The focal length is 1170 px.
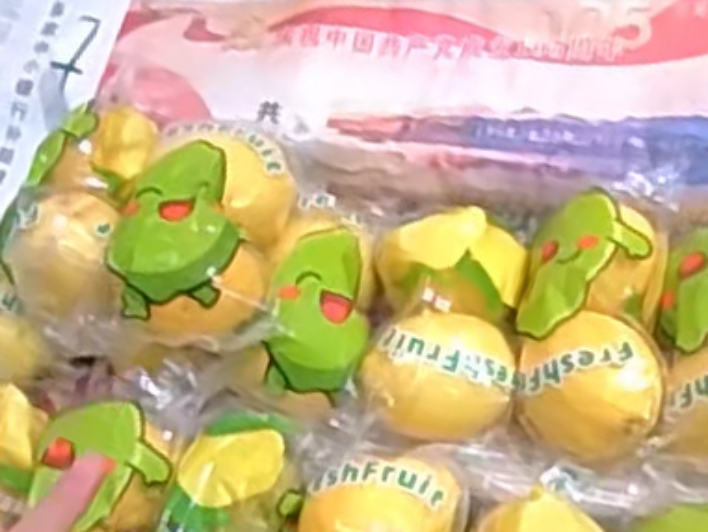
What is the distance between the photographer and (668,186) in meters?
0.594

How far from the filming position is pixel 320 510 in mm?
517

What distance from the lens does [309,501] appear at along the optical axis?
0.523 m

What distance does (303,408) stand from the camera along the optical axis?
0.552 metres

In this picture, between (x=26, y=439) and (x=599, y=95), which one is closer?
(x=26, y=439)

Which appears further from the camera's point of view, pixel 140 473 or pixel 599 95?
pixel 599 95

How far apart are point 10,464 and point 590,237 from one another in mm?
294

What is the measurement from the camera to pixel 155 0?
0.696 meters

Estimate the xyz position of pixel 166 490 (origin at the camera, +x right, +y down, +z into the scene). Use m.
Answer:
(-0.084, 0.101, 0.518)

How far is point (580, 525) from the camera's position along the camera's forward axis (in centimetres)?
50.1

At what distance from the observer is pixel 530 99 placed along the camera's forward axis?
2.060 ft

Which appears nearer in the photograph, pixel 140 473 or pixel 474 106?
pixel 140 473

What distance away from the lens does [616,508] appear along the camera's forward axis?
534 mm

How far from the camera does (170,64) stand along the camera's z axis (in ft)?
2.209

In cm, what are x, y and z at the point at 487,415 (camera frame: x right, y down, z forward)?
(6.1, 6.9, 53.6)

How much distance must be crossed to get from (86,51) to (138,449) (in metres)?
0.274

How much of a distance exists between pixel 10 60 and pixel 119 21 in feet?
0.276

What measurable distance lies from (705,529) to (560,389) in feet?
0.283

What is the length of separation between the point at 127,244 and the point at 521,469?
8.26 inches

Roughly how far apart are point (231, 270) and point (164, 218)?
3.9cm

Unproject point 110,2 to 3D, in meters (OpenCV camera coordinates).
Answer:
(-0.145, -0.155, 0.710)
